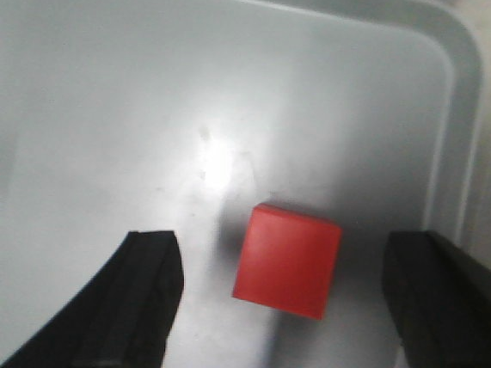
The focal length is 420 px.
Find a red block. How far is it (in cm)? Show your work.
Location: (289, 247)
Edge pixels: (276, 308), (299, 214)
Size in pixels = √((299 - 276)² + (308 - 214)²) = 97 px
Actual size ≈ 3.7 cm
Distance from the camera = focal length × actual size / size in pixels = 420 × 3.7 / 97 = 16.0 cm
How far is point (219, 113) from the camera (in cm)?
21.2
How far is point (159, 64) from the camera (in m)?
0.215
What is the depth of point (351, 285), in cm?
20.5
